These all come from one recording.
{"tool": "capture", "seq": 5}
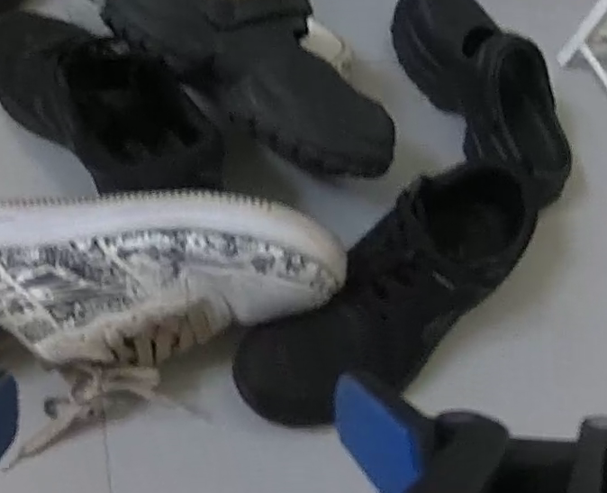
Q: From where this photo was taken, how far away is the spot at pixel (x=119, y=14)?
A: 48.1 centimeters
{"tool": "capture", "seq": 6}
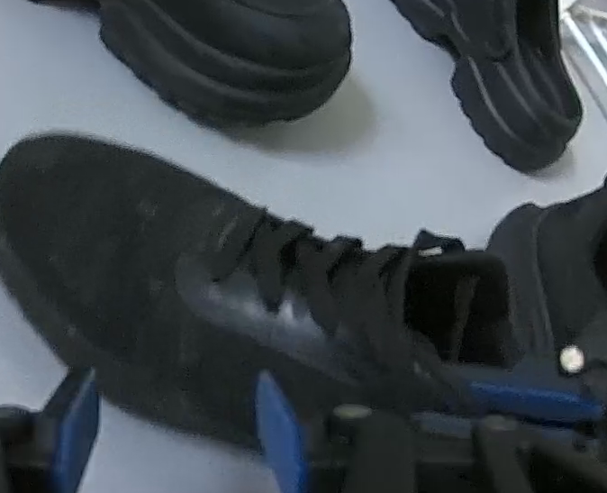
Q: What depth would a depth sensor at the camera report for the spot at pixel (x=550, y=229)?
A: 38.7 centimeters
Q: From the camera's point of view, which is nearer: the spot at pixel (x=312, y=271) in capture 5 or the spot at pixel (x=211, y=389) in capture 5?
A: the spot at pixel (x=312, y=271) in capture 5
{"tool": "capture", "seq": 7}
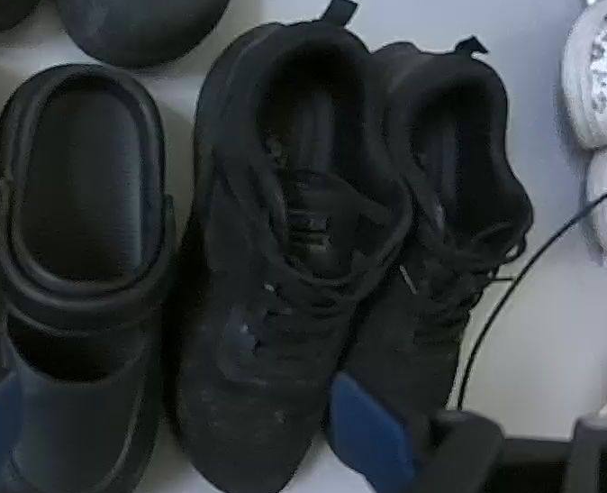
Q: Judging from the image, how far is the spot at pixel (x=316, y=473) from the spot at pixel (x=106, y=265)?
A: 22.0 centimeters
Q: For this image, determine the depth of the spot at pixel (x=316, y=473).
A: 44.4 centimeters
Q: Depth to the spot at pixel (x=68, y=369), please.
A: 30.1 centimeters
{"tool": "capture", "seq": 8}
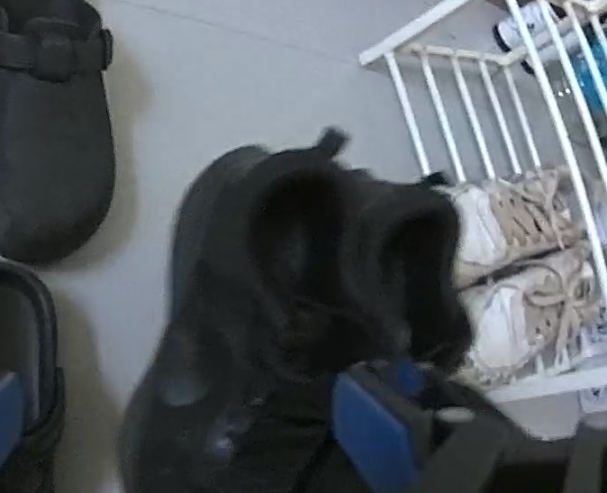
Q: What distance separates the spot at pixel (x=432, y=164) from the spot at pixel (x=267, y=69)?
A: 23.6 centimeters
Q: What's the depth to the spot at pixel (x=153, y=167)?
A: 55.6 centimeters
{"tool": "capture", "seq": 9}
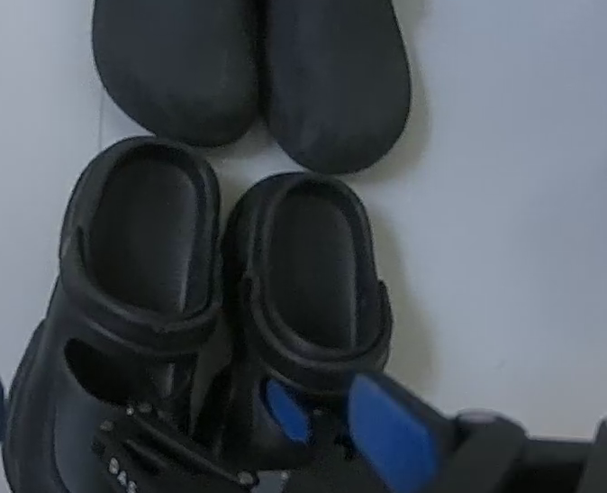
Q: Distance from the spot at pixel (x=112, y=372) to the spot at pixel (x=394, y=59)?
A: 29.3 centimeters
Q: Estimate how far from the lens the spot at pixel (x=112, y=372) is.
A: 34.8 centimeters
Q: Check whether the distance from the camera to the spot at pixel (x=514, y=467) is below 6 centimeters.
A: no
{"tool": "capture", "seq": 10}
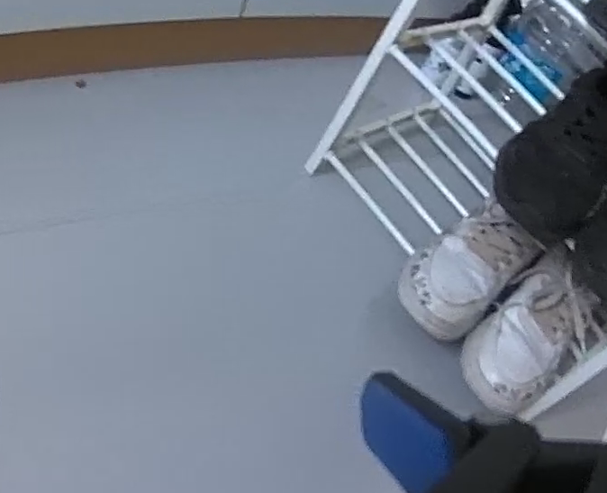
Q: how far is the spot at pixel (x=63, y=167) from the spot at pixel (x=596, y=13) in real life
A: 57.8 centimeters
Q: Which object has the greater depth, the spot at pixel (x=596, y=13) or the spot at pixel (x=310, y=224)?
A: the spot at pixel (x=310, y=224)
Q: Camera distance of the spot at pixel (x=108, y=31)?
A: 77.0 centimeters
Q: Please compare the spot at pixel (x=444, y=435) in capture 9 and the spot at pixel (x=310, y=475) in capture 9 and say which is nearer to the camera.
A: the spot at pixel (x=444, y=435) in capture 9
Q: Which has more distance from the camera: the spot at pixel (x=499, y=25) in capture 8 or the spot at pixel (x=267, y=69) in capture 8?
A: the spot at pixel (x=499, y=25) in capture 8
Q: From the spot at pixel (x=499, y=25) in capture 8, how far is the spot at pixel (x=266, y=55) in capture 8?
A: 48.4 centimeters
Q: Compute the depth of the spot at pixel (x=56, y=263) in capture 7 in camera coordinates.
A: 30.0 centimeters
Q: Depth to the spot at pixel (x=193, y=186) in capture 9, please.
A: 41.1 centimeters
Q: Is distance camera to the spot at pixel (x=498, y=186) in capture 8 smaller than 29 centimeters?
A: no
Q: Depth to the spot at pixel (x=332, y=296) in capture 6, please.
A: 22.6 centimeters
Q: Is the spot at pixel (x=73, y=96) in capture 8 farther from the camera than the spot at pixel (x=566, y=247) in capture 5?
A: no
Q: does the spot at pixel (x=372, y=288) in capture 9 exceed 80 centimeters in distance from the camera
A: no
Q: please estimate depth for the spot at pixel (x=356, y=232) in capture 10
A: 82.2 centimeters
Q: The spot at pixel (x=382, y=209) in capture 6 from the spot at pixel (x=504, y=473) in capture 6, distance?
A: 32.0 centimeters
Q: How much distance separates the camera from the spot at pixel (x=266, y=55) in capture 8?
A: 67.2 centimeters
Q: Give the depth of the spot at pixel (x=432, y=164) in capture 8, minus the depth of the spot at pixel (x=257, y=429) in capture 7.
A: 40.9 centimeters
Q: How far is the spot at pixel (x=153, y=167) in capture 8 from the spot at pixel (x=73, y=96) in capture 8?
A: 11.8 centimeters
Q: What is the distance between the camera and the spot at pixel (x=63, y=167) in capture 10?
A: 71.5 centimeters
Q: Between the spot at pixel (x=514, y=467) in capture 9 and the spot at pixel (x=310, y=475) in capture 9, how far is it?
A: 22.6 centimeters
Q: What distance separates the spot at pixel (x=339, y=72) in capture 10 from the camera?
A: 101.1 centimeters
